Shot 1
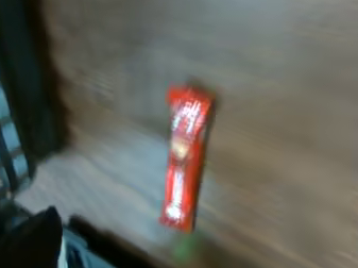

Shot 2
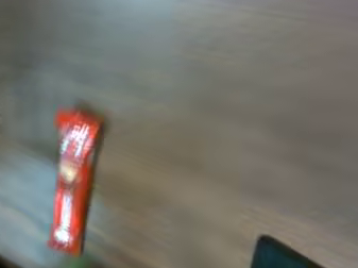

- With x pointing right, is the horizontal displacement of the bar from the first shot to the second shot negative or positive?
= negative
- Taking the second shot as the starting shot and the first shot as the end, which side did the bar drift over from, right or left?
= left
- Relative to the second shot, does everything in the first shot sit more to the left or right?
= right
